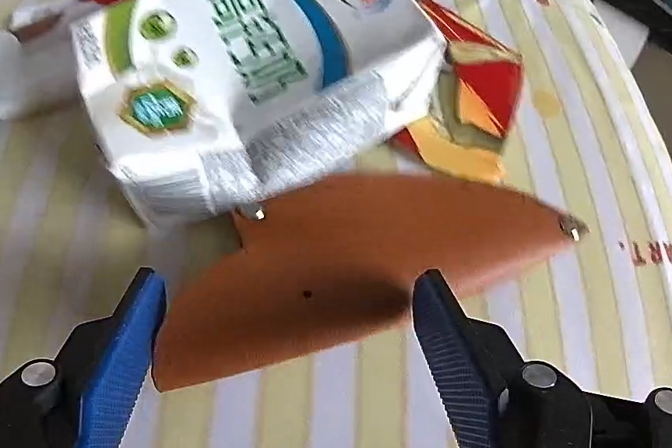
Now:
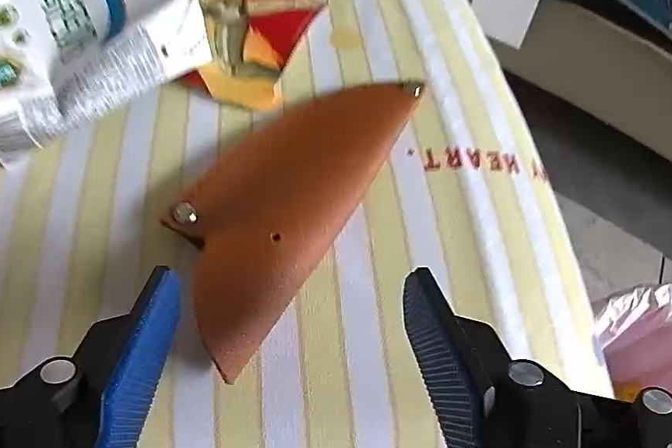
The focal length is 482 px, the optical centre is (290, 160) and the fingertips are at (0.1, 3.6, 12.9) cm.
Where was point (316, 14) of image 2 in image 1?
[519, 69]
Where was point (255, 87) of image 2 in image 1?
[476, 157]
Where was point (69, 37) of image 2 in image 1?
[259, 66]
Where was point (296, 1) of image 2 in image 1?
[498, 51]
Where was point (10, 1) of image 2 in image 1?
[163, 6]
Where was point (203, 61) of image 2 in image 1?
[416, 117]
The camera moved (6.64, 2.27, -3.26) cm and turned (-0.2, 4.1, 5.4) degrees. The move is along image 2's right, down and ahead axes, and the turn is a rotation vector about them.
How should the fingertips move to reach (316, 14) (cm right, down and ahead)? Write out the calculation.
In image 1: (519, 69)
Lens distortion: too large to triangulate
Depth ≈ 22.0 cm
Right of the camera ≈ 1.2 cm
Down from the camera ≈ -6.9 cm
Offset = (right, down, depth) − fingertips = (1.2, -6.9, 22.0) − (0.1, 3.6, 12.9) = (1.1, -10.5, 9.1) cm
Between the fingers? no
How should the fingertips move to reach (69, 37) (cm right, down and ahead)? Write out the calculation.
In image 1: (259, 66)
Lens distortion: too large to triangulate
Depth ≈ 17.2 cm
Right of the camera ≈ -8.8 cm
Down from the camera ≈ -4.9 cm
Offset = (right, down, depth) − fingertips = (-8.8, -4.9, 17.2) − (0.1, 3.6, 12.9) = (-8.9, -8.5, 4.3) cm
Between the fingers? no
